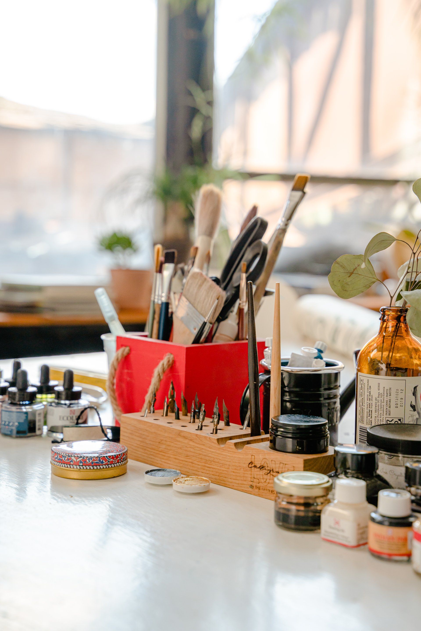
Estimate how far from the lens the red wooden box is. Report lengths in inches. ~38.3 in
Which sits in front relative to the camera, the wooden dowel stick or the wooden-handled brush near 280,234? The wooden dowel stick
